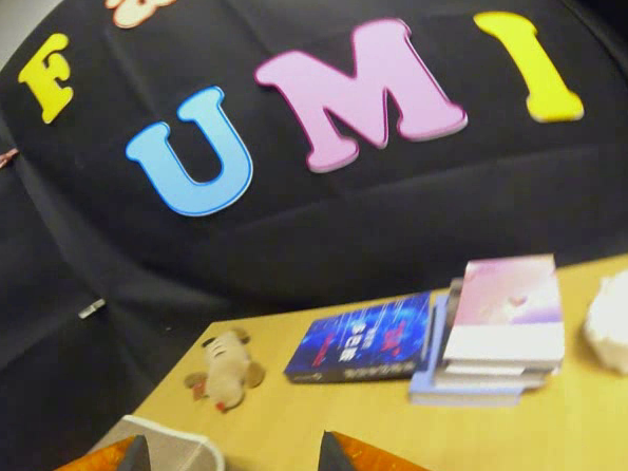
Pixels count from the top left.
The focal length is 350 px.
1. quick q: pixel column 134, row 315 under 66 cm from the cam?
No
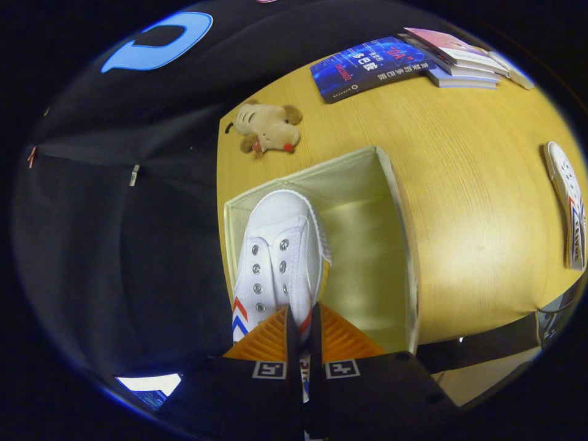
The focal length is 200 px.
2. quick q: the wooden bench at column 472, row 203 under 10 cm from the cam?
No
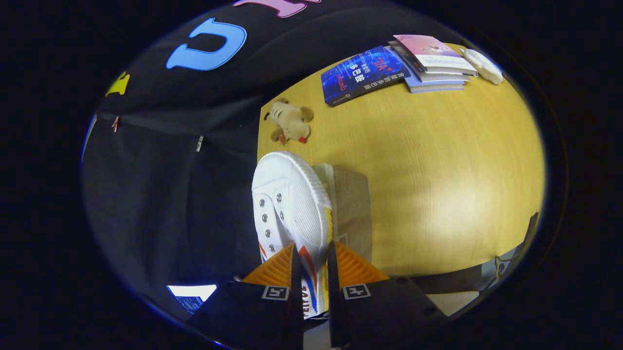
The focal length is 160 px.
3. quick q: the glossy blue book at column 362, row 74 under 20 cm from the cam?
No
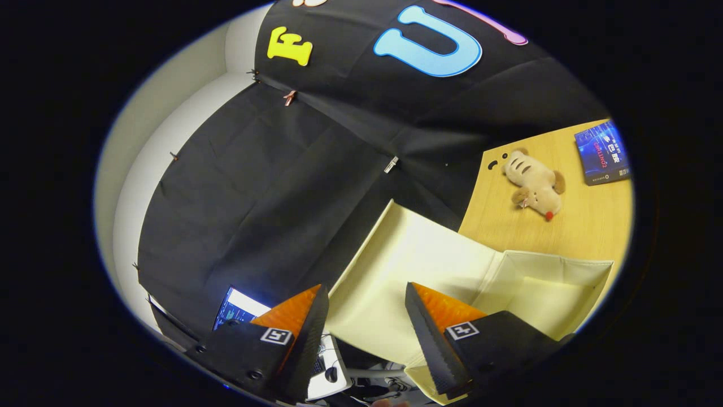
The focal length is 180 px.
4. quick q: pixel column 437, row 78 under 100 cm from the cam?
Yes
